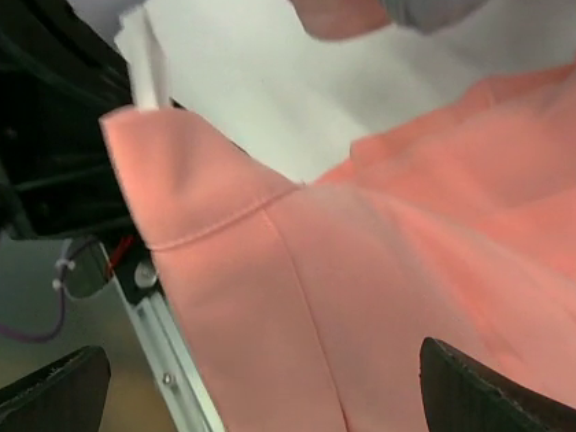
If the gripper were to line up with the coral-orange garment @ (530, 224), would it shift left or right?
(A) left (B) right
-> B
